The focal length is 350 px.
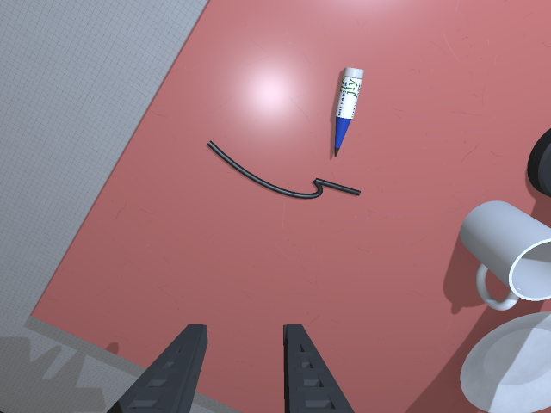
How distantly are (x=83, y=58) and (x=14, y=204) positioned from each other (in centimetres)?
51.2

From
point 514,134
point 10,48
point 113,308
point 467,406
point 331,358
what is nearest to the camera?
point 514,134

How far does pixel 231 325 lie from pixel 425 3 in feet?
1.385

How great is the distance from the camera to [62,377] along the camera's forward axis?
1.375 metres

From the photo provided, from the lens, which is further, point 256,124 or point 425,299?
point 425,299

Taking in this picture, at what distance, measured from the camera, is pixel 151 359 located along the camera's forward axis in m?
0.485

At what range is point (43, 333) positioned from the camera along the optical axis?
129.1 centimetres

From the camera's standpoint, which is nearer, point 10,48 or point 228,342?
point 228,342

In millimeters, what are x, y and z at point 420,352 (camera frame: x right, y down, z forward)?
(203, 204, 495)

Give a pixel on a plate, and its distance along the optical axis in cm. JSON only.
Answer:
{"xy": [511, 366], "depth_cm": 50.6}

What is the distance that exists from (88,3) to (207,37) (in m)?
0.777

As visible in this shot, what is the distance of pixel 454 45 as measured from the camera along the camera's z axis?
1.126ft

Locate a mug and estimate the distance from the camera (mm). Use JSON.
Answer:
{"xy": [504, 247], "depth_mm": 349}

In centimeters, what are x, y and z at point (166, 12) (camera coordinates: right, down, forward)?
(-27.9, -49.7, 90.7)

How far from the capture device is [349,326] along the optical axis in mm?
474

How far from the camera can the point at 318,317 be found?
1.531 ft

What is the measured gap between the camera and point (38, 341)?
4.277ft

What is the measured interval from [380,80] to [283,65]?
97 mm

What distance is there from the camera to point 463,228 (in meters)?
0.415

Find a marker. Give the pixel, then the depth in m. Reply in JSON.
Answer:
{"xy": [346, 103], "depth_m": 0.344}
